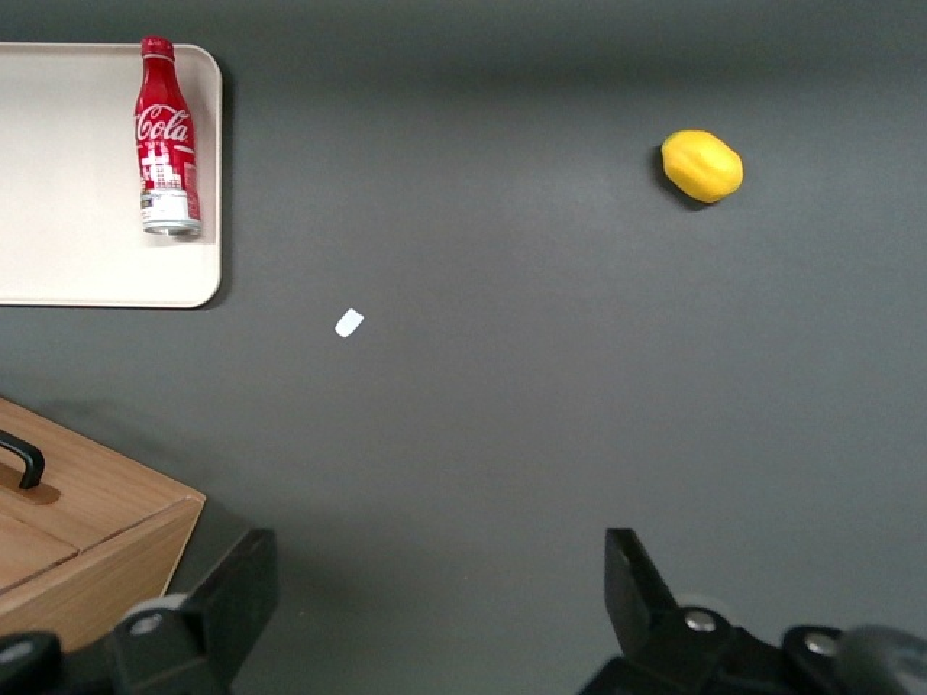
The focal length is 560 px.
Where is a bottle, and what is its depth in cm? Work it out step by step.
Pixel: (164, 133)
Edges: (158, 37), (172, 235)
Span in pixels = sqrt((172 - 158)^2 + (235 - 37)^2) = 198 px
Actual span: about 19.0 cm
Depth = focal length * actual span / span in pixels = 560 * 19.0 / 198 = 53.7 cm
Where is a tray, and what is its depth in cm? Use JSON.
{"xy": [73, 187], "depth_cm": 57.9}
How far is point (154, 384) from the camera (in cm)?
58.1
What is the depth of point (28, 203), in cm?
58.1
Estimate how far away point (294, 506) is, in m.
0.580
